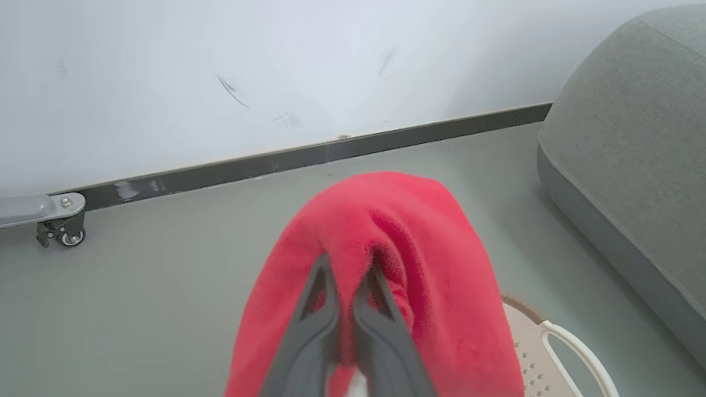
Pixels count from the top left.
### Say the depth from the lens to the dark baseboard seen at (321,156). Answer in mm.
732

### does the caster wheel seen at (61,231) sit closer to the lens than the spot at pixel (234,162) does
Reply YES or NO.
YES.

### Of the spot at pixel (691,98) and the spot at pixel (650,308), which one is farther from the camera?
spot at pixel (650,308)

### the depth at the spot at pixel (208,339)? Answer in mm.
484

